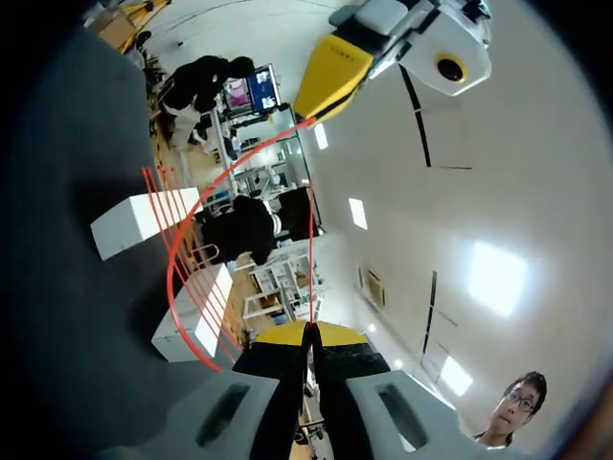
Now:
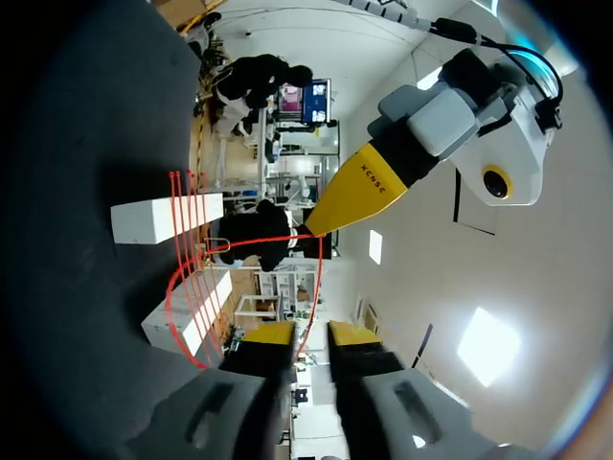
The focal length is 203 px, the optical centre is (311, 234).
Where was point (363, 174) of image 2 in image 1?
[333, 53]
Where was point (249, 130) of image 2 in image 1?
[205, 137]
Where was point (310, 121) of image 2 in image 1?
[262, 109]
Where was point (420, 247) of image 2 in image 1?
[402, 200]
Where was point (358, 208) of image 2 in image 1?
[335, 81]
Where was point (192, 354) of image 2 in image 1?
[211, 354]
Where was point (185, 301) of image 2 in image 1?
[190, 303]
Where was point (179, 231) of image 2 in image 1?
[164, 226]
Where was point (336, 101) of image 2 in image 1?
[282, 84]
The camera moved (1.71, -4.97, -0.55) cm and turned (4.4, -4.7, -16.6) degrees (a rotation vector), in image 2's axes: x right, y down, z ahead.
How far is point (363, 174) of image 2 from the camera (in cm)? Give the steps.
In image 1: (333, 53)
Lens distortion: too large to triangulate
Depth ≈ 8.1 cm
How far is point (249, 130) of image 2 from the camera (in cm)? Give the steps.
In image 1: (205, 137)
Lens distortion: too large to triangulate
Depth ≈ 307.3 cm
